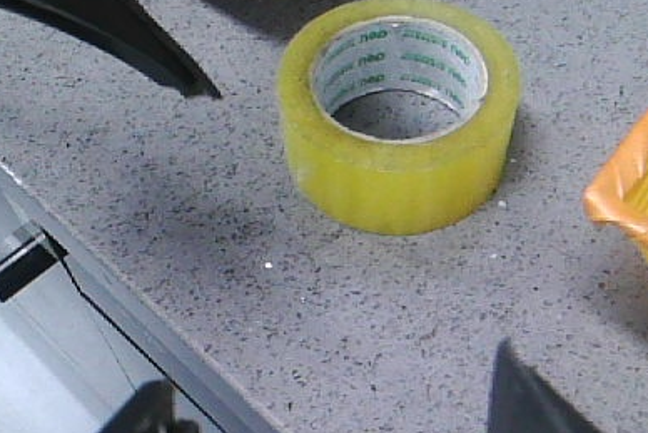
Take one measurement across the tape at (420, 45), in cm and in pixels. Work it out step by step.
Physical size ≈ 10.1 cm
Edges: (281, 115), (513, 115)
Apparent size = 513 - 281 = 232 px
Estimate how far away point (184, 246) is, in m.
0.383
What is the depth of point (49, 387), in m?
1.249
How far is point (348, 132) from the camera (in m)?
0.354
